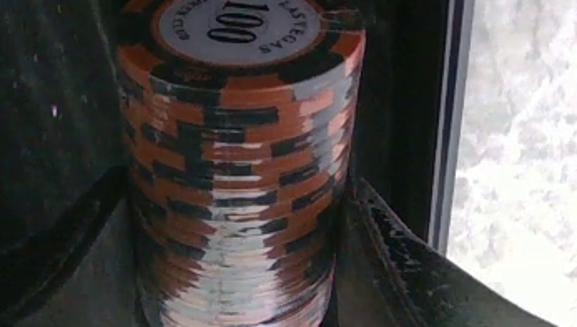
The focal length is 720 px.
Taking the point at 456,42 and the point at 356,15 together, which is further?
the point at 456,42

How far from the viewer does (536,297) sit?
0.298 meters

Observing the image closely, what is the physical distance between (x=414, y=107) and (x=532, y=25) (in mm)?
66

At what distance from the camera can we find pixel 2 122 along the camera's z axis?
0.518ft

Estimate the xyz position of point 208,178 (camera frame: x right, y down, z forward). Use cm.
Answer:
(-1.2, 0.2, 10.8)

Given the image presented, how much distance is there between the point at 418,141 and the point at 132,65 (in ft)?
0.236

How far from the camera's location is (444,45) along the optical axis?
134 mm

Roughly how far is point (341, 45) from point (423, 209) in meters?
0.066

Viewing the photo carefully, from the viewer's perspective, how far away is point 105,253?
98mm

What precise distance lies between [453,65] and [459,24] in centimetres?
1.0

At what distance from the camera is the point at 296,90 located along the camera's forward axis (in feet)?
0.326

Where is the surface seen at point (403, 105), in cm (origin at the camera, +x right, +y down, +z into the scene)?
(2.4, -1.2, 15.1)

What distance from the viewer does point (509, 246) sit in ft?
0.877

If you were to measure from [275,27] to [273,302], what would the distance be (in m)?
0.048

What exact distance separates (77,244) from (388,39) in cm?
7.5

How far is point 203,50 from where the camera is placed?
104mm

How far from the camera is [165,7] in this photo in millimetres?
113

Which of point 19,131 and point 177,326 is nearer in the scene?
point 177,326

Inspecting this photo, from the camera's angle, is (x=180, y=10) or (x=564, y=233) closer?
(x=180, y=10)

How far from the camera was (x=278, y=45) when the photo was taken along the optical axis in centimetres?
10.6

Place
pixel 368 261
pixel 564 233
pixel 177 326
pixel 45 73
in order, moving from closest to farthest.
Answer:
1. pixel 368 261
2. pixel 177 326
3. pixel 45 73
4. pixel 564 233

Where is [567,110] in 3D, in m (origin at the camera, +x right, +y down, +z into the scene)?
(0.086, -0.017, 0.222)

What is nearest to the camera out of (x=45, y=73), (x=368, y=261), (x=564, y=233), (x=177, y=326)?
(x=368, y=261)
